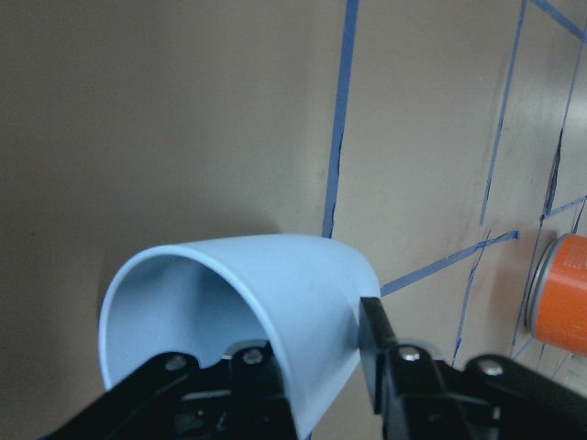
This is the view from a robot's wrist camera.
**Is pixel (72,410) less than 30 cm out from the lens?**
yep

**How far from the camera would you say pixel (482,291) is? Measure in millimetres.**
approx. 485 mm

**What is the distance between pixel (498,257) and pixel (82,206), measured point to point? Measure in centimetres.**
approx. 46.7 cm

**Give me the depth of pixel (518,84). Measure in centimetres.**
approx. 41.2 cm

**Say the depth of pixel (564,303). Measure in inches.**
approx. 24.2 in

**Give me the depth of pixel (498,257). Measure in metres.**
approx. 0.497 m

